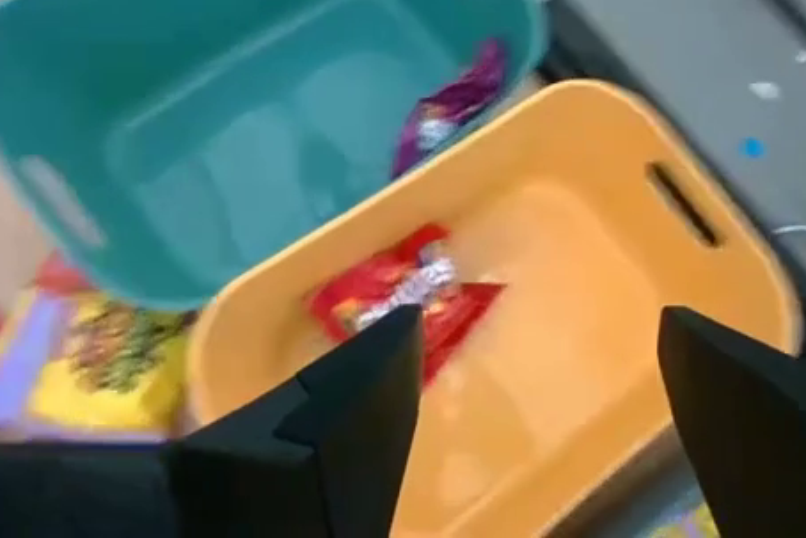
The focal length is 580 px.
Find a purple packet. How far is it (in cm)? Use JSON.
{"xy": [450, 102], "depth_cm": 27.1}
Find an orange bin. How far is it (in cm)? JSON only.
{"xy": [726, 283], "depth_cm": 24.7}
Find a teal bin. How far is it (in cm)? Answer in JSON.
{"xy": [41, 50], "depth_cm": 23.2}
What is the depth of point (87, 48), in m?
0.25
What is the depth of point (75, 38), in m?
0.24
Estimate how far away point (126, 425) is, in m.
0.24
